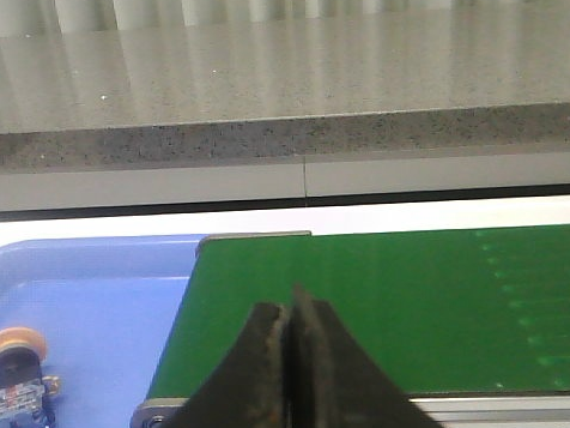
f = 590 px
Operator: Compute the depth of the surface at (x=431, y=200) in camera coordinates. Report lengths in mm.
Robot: 591mm
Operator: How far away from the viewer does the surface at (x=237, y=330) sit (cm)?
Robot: 32.2cm
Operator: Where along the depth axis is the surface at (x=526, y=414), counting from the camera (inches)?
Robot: 10.4in
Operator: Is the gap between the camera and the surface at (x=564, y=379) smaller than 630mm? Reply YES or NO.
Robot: YES
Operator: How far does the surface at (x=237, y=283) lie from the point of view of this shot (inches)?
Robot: 14.2in
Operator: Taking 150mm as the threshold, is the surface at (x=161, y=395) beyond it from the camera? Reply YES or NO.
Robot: YES
